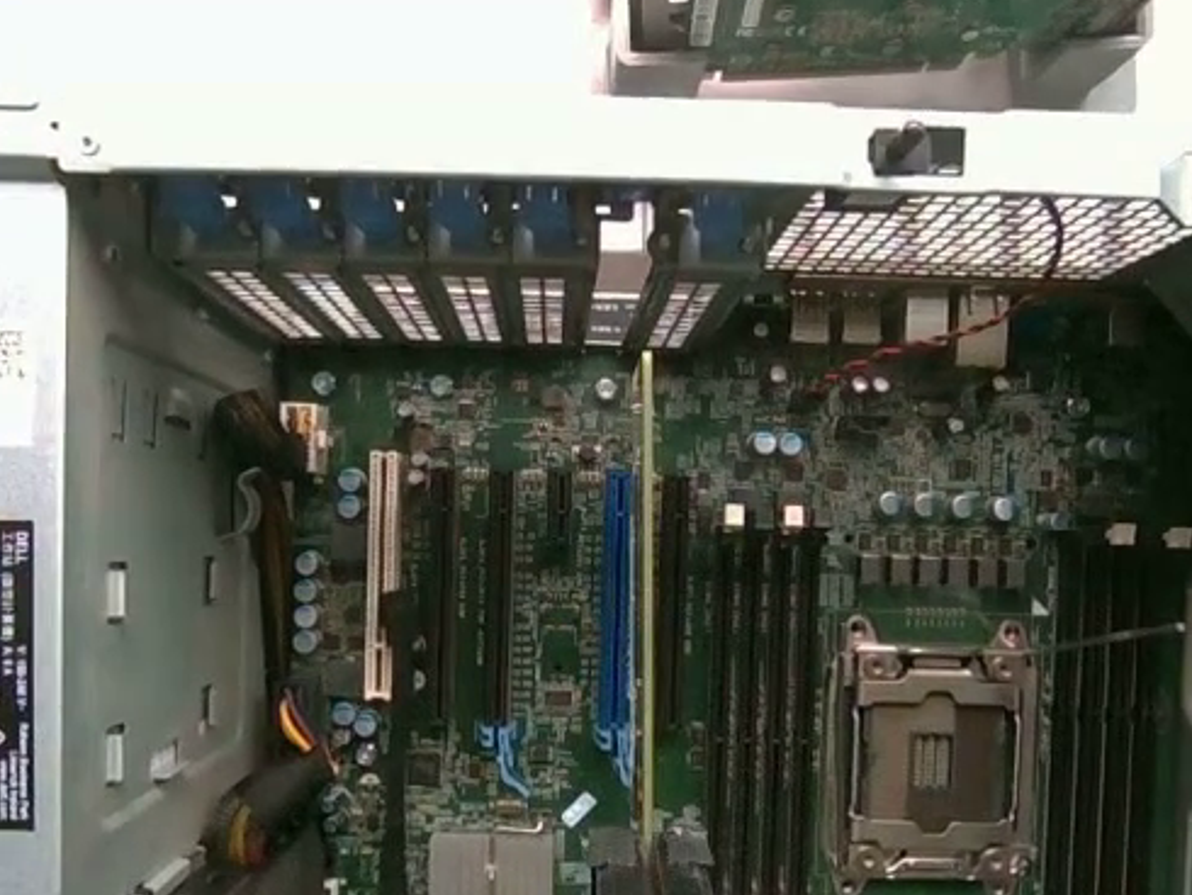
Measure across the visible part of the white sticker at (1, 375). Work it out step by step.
True size ≈ 2.4 cm
Opposite edges: (1, 327), (1, 446)
Apparent size = 446 - 327 = 119 px
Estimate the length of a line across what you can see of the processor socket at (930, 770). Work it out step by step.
True size ≈ 8.3 cm
Opposite edges: (927, 879), (935, 648)
Apparent size = √((935 - 927)² + (879 - 648)²) = 231 px
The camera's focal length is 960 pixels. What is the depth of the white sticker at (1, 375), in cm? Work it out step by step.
Depth = focal length · true size / apparent size = 960 · 2.4 / 119 = 19.4 cm
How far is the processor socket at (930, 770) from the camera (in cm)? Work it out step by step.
Depth = focal length · true size / apparent size = 960 · 8.3 / 231 = 34.5 cm
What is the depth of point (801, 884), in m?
0.341
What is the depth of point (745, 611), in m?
0.340
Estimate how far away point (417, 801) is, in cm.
34.2
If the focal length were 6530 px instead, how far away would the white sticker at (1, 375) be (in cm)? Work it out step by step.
Depth = focal length · true size / apparent size = 6530 · 2.4 / 119 = 131.7 cm
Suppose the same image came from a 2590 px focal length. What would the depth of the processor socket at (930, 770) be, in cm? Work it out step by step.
Depth = focal length · true size / apparent size = 2590 · 8.3 / 231 = 93.1 cm
